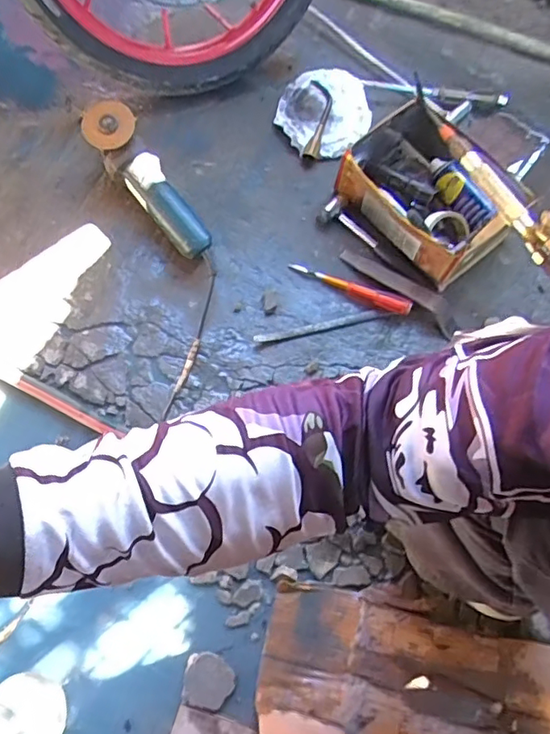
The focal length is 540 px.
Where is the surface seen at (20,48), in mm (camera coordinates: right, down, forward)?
(-627, -781, 1325)

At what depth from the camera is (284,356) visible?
83.4 centimetres

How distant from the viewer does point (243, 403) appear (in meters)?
0.290

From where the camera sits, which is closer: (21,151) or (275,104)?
(21,151)

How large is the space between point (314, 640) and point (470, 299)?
573mm

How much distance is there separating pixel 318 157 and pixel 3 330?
601mm

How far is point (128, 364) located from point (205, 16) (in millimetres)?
617

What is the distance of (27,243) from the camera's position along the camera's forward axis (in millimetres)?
874

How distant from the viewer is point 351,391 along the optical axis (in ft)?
0.991

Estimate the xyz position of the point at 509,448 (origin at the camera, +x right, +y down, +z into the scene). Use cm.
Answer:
(10.8, 3.8, 25.8)

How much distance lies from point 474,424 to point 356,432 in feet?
0.197

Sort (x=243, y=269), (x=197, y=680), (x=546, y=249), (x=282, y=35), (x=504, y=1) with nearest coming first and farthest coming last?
(x=197, y=680) → (x=546, y=249) → (x=243, y=269) → (x=282, y=35) → (x=504, y=1)

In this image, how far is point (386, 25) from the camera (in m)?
1.127

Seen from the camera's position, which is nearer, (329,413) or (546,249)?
(329,413)

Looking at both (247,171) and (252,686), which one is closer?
(252,686)

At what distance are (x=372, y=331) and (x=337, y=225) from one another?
19.5cm

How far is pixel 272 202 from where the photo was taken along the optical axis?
0.941 meters

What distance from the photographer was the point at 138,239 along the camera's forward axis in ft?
2.911

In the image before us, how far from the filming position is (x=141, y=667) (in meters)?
0.680

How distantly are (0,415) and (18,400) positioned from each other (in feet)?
0.122

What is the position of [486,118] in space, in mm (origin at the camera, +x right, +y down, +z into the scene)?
(405, -477, 1093)

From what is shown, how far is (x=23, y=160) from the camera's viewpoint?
917mm

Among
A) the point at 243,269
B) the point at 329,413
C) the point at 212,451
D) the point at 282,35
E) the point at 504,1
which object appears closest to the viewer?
the point at 212,451
